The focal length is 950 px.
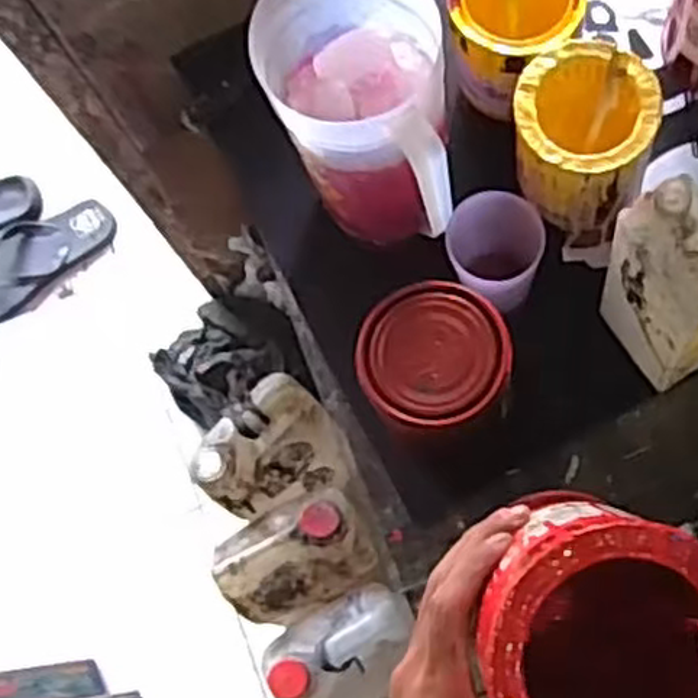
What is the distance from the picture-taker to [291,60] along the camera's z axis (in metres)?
0.766

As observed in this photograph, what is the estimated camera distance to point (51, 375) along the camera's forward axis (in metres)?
1.645

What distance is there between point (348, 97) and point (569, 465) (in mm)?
340

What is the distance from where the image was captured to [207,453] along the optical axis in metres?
1.232

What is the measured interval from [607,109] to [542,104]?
0.173 ft

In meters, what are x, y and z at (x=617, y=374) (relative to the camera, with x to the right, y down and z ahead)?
(0.238, 0.022, 0.815)

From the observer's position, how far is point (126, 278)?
1.669 meters

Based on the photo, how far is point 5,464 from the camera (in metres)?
1.606

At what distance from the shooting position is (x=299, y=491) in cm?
124.4

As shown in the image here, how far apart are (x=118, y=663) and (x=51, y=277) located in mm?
637

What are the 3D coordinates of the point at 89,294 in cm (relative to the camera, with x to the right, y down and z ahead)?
(-40.7, -7.8, 168.0)

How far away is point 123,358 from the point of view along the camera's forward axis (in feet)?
5.334

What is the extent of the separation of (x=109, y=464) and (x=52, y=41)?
2.456ft

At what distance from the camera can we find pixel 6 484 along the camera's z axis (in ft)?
5.236

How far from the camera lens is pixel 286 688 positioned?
3.562 feet

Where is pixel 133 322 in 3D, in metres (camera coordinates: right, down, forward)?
(-0.332, -0.033, 1.642)
